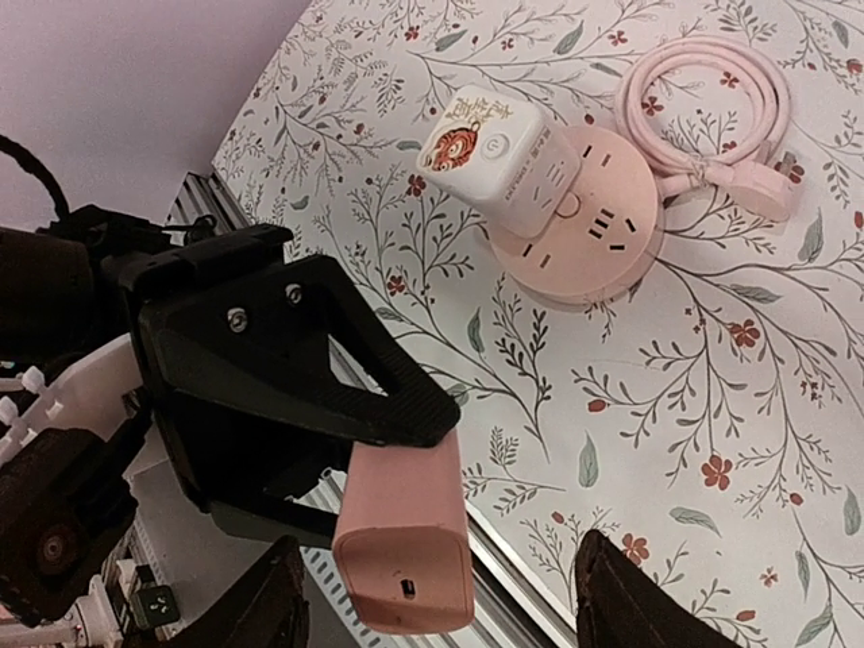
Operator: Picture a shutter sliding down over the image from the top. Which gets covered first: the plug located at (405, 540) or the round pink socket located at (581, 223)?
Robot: the round pink socket
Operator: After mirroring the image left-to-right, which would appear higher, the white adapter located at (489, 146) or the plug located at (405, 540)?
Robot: the white adapter
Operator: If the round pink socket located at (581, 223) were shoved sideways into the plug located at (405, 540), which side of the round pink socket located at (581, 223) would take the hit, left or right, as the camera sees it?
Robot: left
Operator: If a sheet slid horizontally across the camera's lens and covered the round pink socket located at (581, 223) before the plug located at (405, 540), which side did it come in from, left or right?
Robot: right
